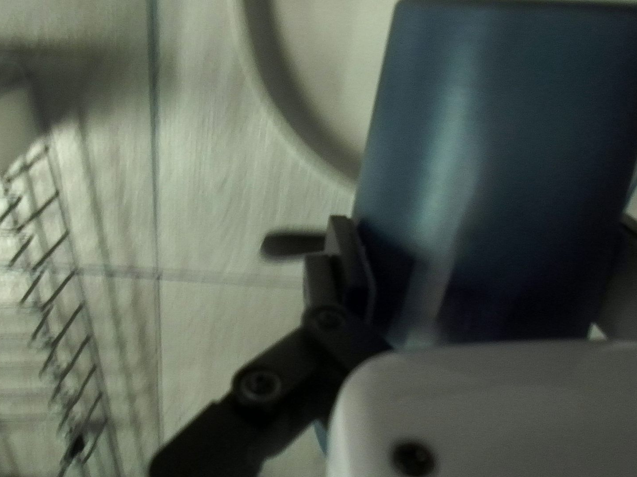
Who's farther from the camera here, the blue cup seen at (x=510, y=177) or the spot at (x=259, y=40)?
The spot at (x=259, y=40) sits farther back.

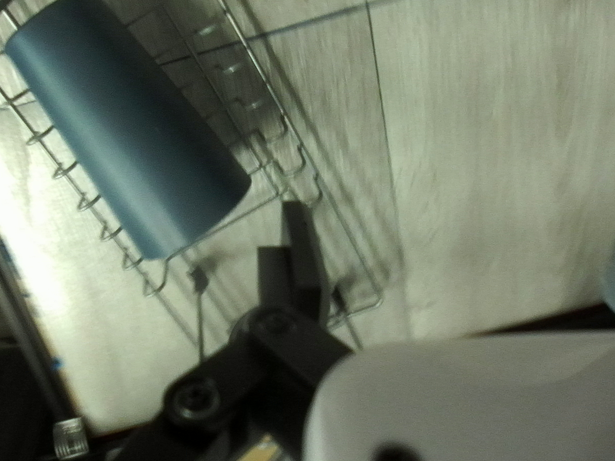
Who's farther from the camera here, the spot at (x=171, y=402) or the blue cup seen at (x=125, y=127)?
The blue cup seen at (x=125, y=127) sits farther back.

